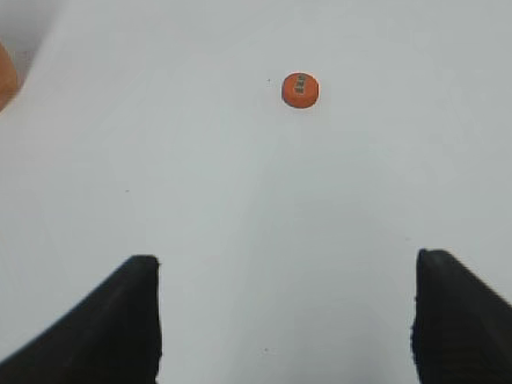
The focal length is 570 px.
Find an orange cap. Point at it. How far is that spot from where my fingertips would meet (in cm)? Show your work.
Where the fingertips would meet: at (291, 297), depth ≈ 12.1 cm
Orange cap: at (300, 89), depth ≈ 44.2 cm
Ahead = object depth - fingertip depth = 44.2 - 12.1 = 32.1 cm
Right of the fingertips ≈ 0.4 cm
Down from the fingertips ≈ -9.4 cm
Total distance = √(ahead² + right² + down²) = √(32.1² + 0.4² + (-9.4)²) = 33.5 cm
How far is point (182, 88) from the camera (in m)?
0.451
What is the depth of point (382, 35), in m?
0.512
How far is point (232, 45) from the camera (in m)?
0.487
